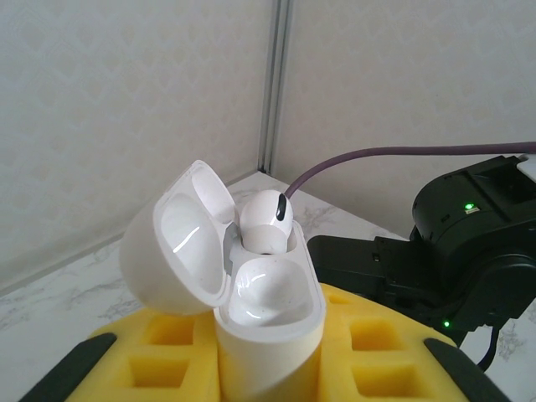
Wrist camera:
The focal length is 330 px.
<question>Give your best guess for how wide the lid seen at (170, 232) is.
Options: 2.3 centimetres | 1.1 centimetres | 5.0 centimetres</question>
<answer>2.3 centimetres</answer>
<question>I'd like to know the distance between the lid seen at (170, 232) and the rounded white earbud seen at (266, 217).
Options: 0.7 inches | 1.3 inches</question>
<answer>1.3 inches</answer>
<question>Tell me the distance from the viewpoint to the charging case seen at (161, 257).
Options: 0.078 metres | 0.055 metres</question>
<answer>0.055 metres</answer>
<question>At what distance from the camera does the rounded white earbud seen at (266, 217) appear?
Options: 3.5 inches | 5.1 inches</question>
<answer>3.5 inches</answer>
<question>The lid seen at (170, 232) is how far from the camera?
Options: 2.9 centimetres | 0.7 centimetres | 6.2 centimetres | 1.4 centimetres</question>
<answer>6.2 centimetres</answer>
